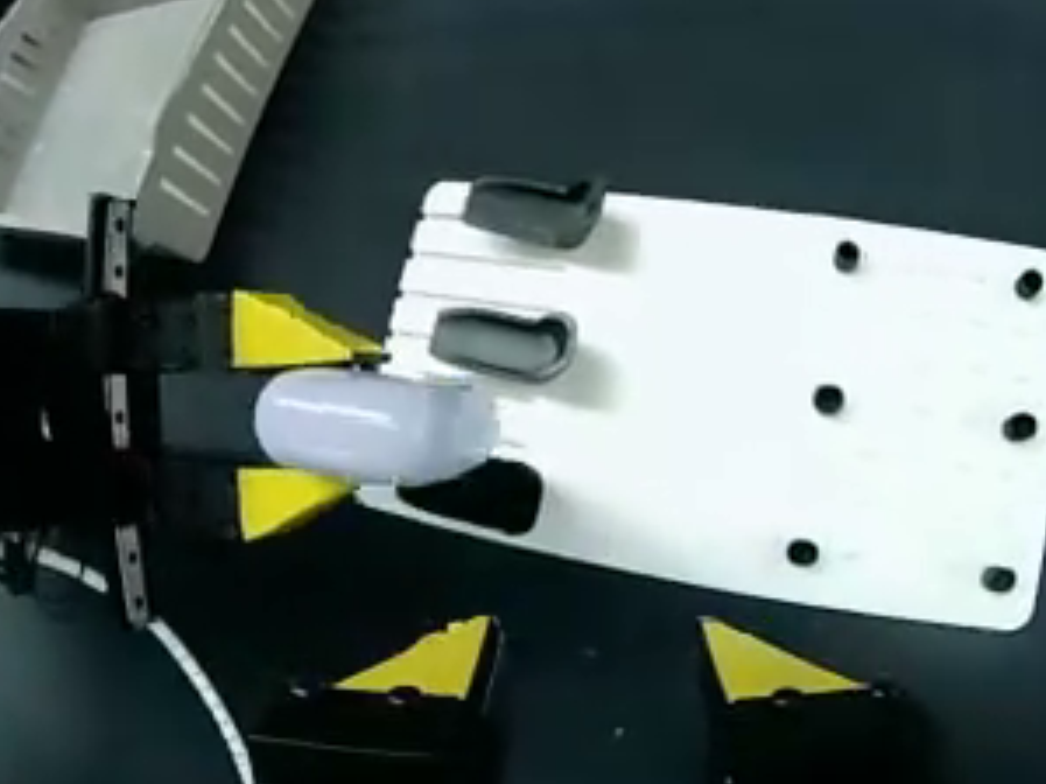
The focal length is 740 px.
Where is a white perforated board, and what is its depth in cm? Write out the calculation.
Location: (690, 456)
Endpoints: (694, 583), (750, 213)
Size in pixels = √((750 - 694)² + (583 - 213)²) = 374 px
True size ≈ 15.6 cm
Distance = focal length × true size / size in pixels = 740 × 15.6 / 374 = 30.9 cm
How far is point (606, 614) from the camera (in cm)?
29.1
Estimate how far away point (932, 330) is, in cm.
27.9
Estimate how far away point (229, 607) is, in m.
0.335
